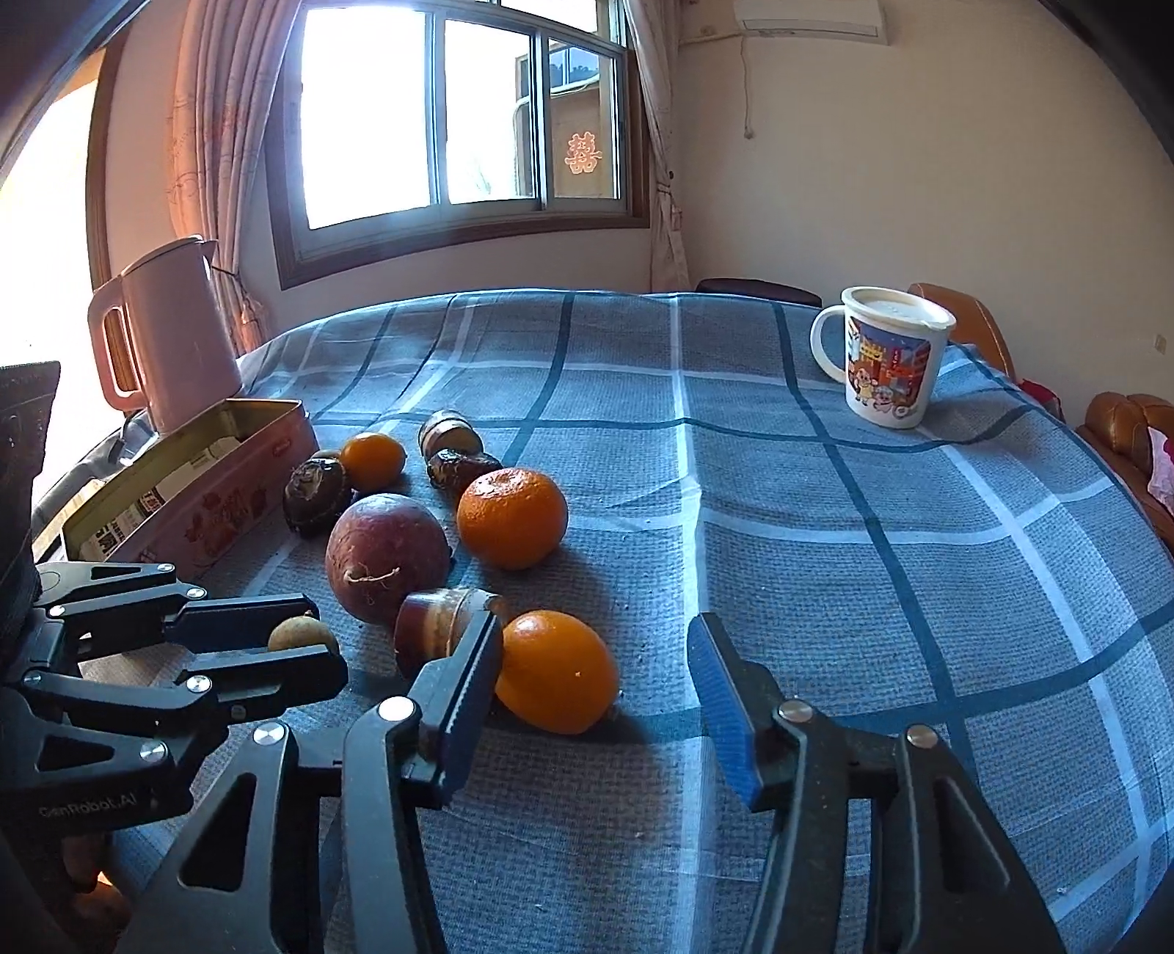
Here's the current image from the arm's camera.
If arms enter from the left and right edges of the photo and the nearer arm always does the grasp, should the right arm take the pink tin at (205, 485)? -> No.
If told to leave out the narrower object, which of the printed mug at (894, 332) or the fruit at (511, 514) would you keep? -> The printed mug.
If I add a logo on one half, which half makes it overlap the printed mug at (894, 332), left or right? -> Right.
Imagine looking back at the camera from the far side of the scene. Would the fruit at (511, 514) be on your left or right compared to the printed mug at (894, 332)? -> Right.
Which thirds line could the pink tin at (205, 485) reach without crossing the centre of the frame: left or right? -> Left.
